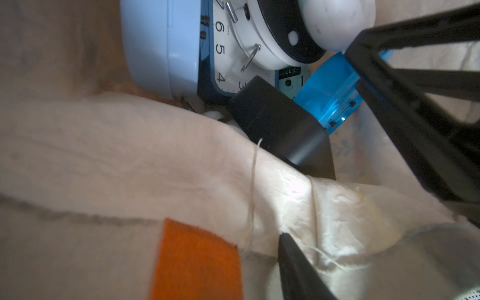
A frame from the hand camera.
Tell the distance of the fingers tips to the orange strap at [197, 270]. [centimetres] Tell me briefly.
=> approx 3.6 cm
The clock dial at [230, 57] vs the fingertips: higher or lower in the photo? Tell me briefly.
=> In the photo, the clock dial at [230, 57] appears higher than the fingertips.
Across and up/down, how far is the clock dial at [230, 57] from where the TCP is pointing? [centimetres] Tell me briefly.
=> 1.3 cm to the left and 8.7 cm up, roughly.
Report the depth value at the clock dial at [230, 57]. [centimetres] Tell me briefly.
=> 19.0 cm or so.
